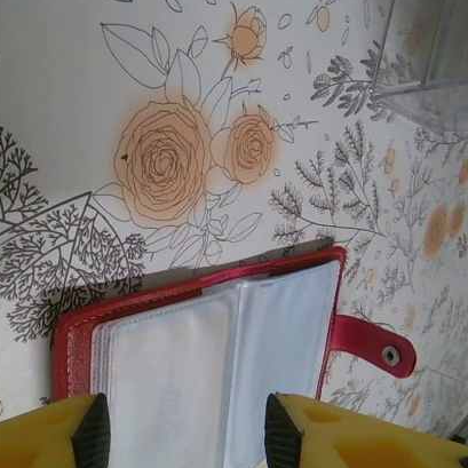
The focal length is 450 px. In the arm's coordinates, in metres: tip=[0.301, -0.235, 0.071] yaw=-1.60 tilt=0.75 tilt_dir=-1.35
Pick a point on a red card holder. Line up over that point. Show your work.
Red card holder: pixel (385, 348)
Spot straight below the gripper: (75, 339)
Offset right in the image ~ 0.154 m
Offset up in the image ~ -0.052 m
Image right, in the arm's axes = (cos(yaw), sin(yaw)) = (cos(-1.60), sin(-1.60)) = (-0.029, -1.000)
Image up, in the arm's axes = (-sin(yaw), cos(yaw)) = (1.000, -0.029)
Move = offset right * image right + offset up * image up = 0.154 * (-0.029, -1.000) + (-0.052) * (1.000, -0.029) = (-0.056, -0.152) m
Target = tip + move = (0.301, -0.235) + (-0.056, -0.152) = (0.245, -0.387) m
Length of the move = sqrt((-0.056)**2 + (-0.152)**2) = 0.162 m
Lined up already (within 0.02 m)? 0.162 >= 0.02, so no
